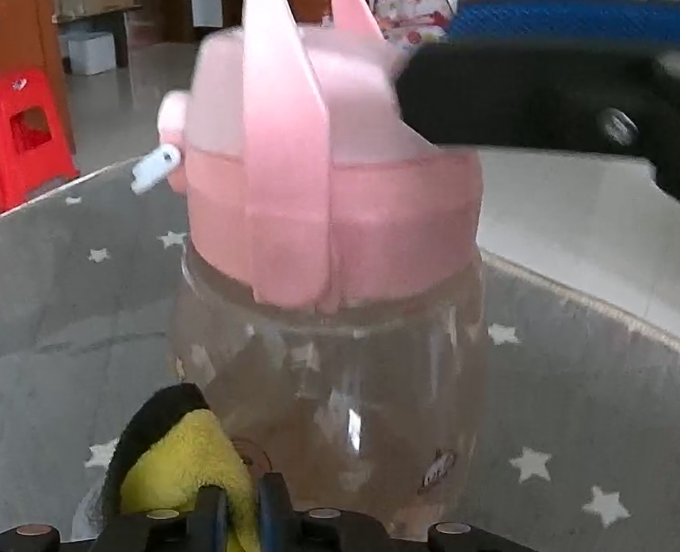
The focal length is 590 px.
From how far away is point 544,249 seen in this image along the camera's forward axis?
2023mm

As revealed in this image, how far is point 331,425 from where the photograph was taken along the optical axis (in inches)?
6.40

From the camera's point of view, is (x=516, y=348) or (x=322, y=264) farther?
(x=516, y=348)

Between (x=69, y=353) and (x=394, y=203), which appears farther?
(x=69, y=353)

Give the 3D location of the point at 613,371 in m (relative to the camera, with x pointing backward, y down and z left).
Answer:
(-0.354, 0.056, -0.180)

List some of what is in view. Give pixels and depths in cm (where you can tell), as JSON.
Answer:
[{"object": "pink lid", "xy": [326, 157], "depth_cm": 13.0}, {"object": "red stool", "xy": [9, 137], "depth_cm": 179.5}, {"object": "yellow cloth", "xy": [183, 465]}, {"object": "clear bottle", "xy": [326, 403]}]

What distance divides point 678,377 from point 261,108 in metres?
0.350

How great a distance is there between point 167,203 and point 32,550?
469 mm

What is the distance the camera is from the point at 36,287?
395 millimetres

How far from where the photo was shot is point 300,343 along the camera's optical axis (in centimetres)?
15.5

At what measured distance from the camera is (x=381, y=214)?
0.144m

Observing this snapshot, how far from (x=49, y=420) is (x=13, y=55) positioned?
2.324m

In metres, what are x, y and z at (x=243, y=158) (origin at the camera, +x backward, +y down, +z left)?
(-0.134, -0.027, 0.022)

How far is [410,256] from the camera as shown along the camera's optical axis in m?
0.151

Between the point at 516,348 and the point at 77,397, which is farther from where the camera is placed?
the point at 516,348

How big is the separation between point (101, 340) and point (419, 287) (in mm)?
259

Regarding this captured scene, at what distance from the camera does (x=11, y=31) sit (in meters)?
2.005

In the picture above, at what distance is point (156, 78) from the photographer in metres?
3.752
